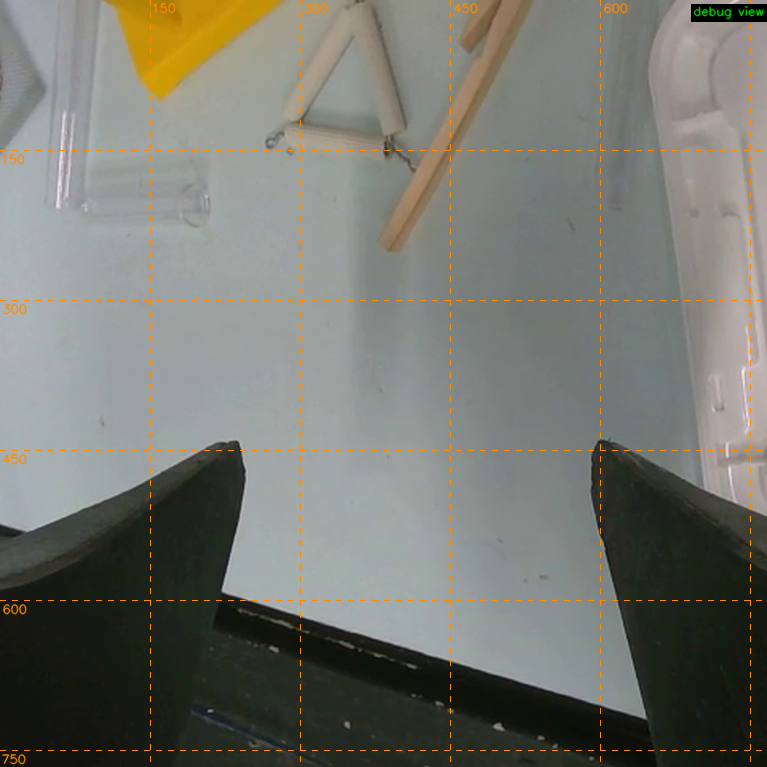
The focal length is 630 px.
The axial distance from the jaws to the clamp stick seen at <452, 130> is 16.5 centimetres.
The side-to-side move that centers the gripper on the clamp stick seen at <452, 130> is 1.5 centimetres right.
